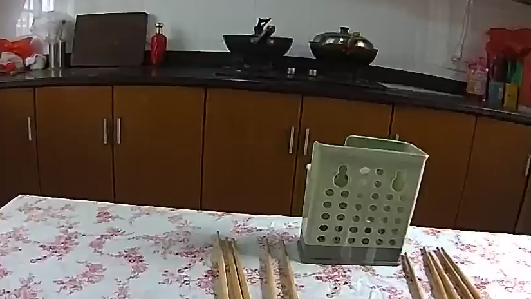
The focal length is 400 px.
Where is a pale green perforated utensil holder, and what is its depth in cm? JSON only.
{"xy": [362, 186], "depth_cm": 42.1}
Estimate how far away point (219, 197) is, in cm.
163.6
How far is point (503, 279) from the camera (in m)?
0.433
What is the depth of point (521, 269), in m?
0.459
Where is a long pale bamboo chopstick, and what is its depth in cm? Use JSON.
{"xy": [287, 265], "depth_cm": 43.7}
